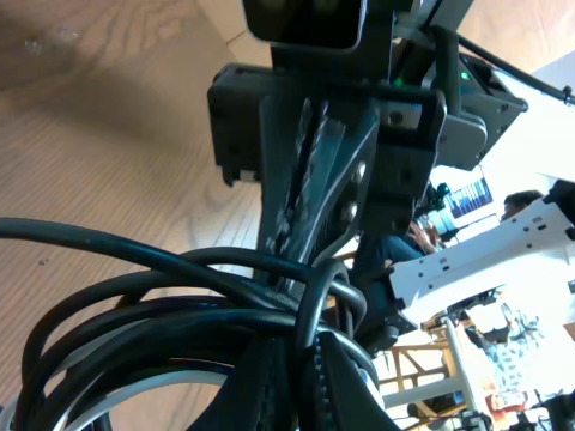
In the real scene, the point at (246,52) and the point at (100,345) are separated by 89 cm, point to point.
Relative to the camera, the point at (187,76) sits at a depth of 63 cm.
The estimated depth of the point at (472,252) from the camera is 43 cm.
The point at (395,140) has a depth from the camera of 17 cm.
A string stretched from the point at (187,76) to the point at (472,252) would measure 50 cm.
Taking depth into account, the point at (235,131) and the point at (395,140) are 7 cm apart.
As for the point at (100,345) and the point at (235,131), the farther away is the point at (235,131).
